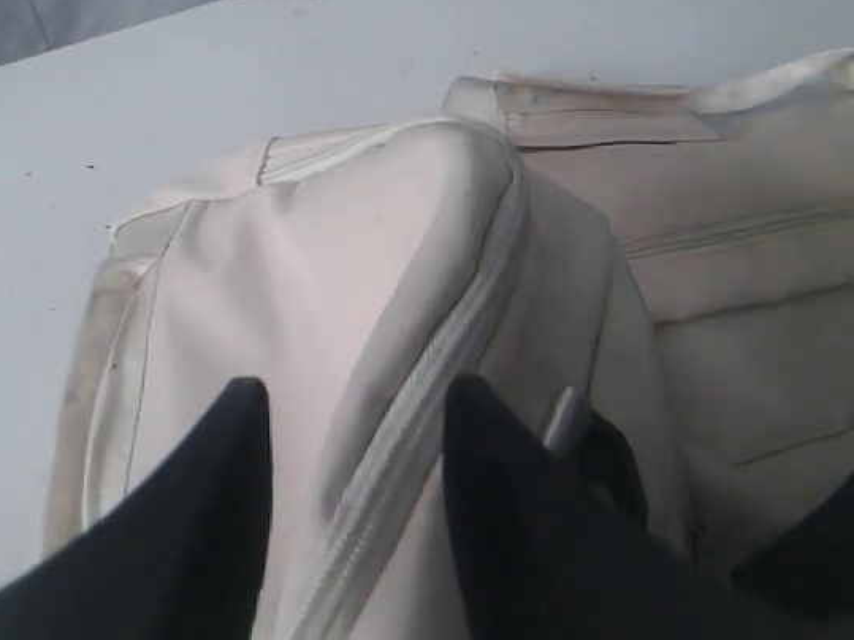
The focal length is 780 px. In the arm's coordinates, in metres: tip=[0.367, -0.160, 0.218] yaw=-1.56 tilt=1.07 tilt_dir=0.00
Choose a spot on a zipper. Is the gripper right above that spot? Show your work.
Zipper: at (747, 228)
Spot straight below the gripper: (350, 529)
Offset right in the picture: about 0.183 m
Offset up in the picture: about 0.176 m
Picture right, in the arm's axes = (cos(yaw), sin(yaw)) = (cos(-1.56), sin(-1.56)) = (0.011, -1.000)
Picture up, in the arm's axes = (-sin(yaw), cos(yaw)) = (1.000, 0.011)
Move = offset right * picture right + offset up * picture up = 0.183 * (0.011, -1.000) + 0.176 * (1.000, 0.011) = (0.178, -0.181) m
Goal = tip + move = (0.367, -0.160) + (0.178, -0.181) = (0.545, -0.341) m
Distance to move = sqrt(0.178^2 + (-0.181)^2) = 0.254 m
Lined up (within 0.02 m)? 0.254 >= 0.02, so no
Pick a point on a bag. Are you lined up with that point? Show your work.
Bag: at (721, 184)
Spot straight below the gripper: (350, 529)
Offset right in the picture: about 0.177 m
Offset up in the picture: about 0.199 m
Picture right, in the arm's axes = (cos(yaw), sin(yaw)) = (cos(-1.56), sin(-1.56)) = (0.011, -1.000)
Picture up, in the arm's axes = (-sin(yaw), cos(yaw)) = (1.000, 0.011)
Move = offset right * picture right + offset up * picture up = 0.177 * (0.011, -1.000) + 0.199 * (1.000, 0.011) = (0.201, -0.175) m
Goal = tip + move = (0.367, -0.160) + (0.201, -0.175) = (0.568, -0.335) m
Distance to move = sqrt(0.201^2 + (-0.175)^2) = 0.267 m
Lined up (within 0.02 m)? 0.267 >= 0.02, so no
